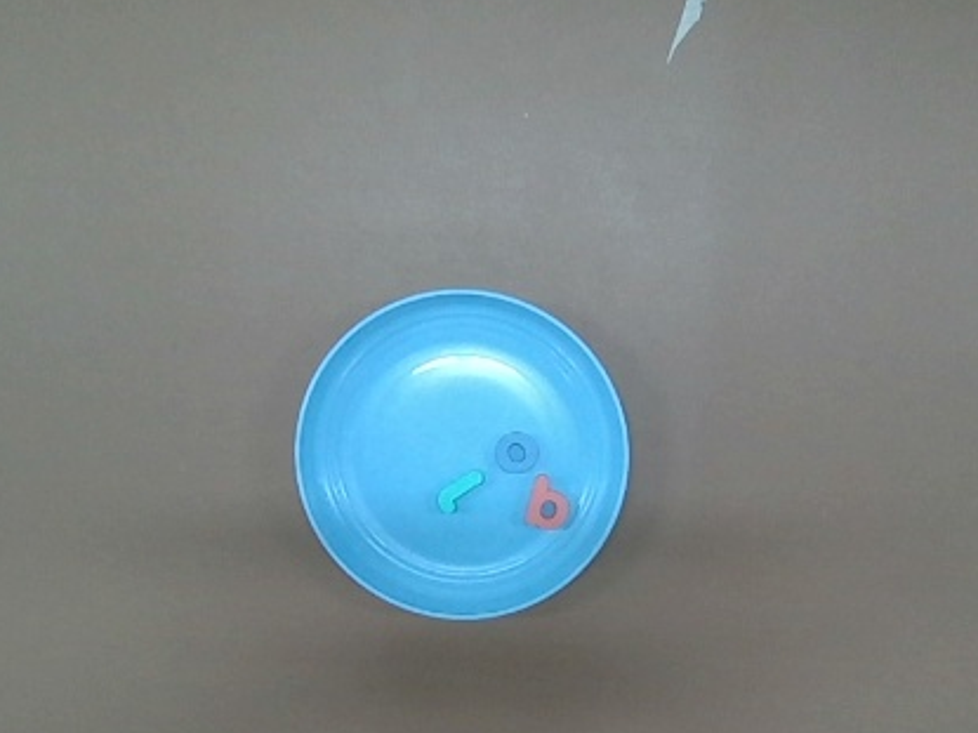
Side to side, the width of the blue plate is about 198 millimetres.
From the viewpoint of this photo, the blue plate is 558 millimetres away.
